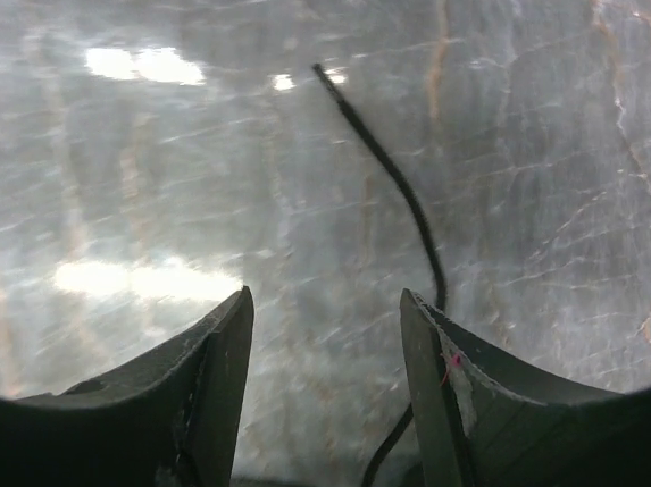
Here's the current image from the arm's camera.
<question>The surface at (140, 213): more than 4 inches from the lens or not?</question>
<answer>Yes.</answer>
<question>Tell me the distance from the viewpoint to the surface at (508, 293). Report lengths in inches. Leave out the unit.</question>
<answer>7.4</answer>
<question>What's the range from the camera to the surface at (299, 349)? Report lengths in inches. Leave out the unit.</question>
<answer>7.5</answer>
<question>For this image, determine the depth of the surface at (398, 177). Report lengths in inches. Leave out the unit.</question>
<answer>7.0</answer>
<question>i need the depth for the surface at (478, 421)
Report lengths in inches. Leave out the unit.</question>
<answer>2.9</answer>
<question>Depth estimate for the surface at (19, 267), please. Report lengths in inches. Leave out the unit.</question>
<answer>7.2</answer>
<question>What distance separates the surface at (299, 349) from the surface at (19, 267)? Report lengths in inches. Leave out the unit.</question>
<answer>4.7</answer>
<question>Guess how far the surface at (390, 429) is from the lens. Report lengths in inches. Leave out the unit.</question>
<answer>7.7</answer>
